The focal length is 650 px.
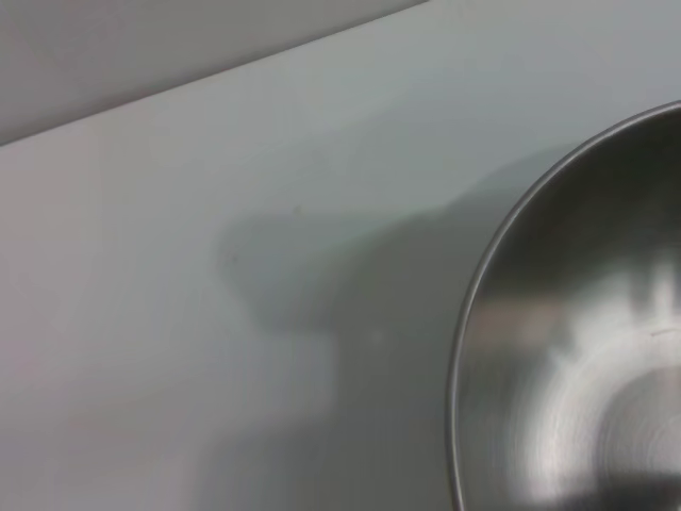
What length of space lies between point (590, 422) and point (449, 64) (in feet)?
0.61

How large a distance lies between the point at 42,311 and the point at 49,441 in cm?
5.9

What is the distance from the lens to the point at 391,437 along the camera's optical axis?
0.26 m

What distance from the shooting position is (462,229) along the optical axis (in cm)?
29.8

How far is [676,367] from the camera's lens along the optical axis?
263 millimetres

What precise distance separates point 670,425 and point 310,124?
0.682ft

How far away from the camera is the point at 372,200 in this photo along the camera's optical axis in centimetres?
30.7

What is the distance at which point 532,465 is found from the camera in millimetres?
243

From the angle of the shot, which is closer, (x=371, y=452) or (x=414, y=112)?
(x=371, y=452)

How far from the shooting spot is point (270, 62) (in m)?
0.34

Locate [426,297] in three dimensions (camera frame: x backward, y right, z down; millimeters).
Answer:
(-286, 41, 17)

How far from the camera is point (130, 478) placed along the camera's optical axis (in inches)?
10.35

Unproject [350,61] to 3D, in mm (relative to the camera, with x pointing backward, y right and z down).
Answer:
(-340, 9, -103)

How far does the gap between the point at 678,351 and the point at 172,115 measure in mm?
257

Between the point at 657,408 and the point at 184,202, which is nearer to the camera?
the point at 657,408

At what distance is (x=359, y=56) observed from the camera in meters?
0.34

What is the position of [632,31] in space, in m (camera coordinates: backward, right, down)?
(-0.337, 0.154, -0.117)

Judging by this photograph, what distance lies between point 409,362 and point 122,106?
195mm

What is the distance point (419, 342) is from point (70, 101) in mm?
206

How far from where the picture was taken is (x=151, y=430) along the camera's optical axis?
0.27 metres

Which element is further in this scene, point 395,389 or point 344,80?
point 344,80
